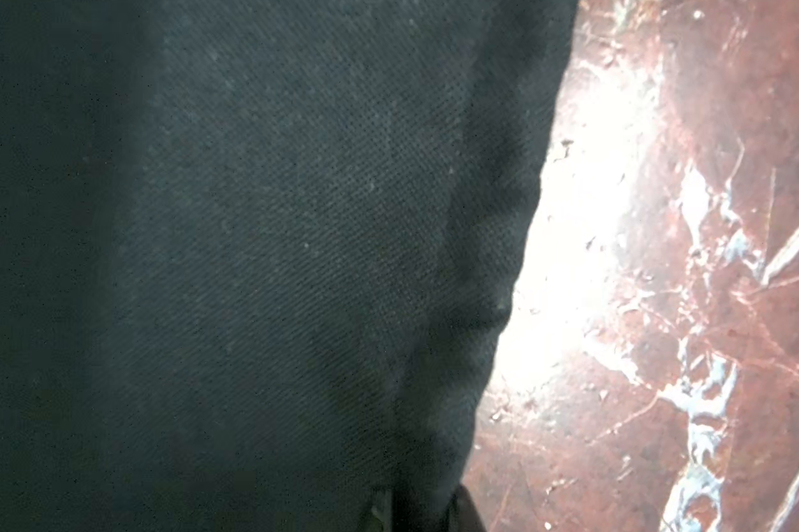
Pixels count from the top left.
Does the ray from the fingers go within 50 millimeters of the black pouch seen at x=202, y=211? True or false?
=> False
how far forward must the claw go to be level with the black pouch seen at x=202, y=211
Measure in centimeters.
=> Around 2.5 centimeters
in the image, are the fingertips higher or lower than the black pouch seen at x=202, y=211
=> Lower
